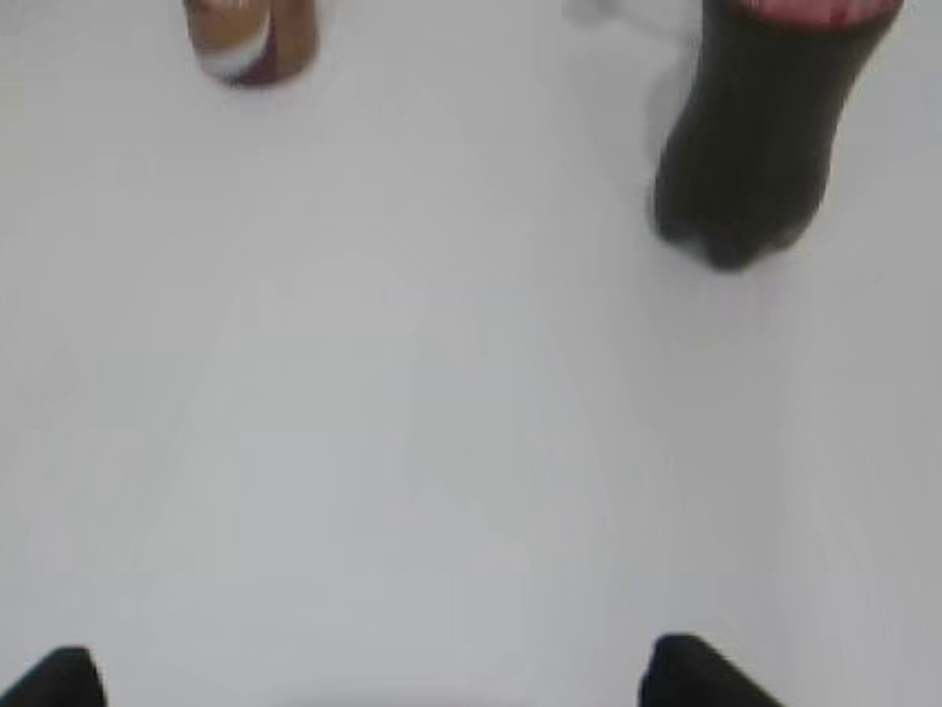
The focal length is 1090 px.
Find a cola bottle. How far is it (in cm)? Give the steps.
Pixel: (743, 173)
Opposite edges: (694, 87), (831, 143)
Size in the image = sqrt((831 - 694)^2 + (143 - 87)^2) = 148 px
Physical size: about 4.9 cm
Depth = focal length * physical size / size in the image = 1090 * 4.9 / 148 = 36.1 cm
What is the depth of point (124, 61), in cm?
47.8
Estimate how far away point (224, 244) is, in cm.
42.2
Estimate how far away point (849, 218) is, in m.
0.418
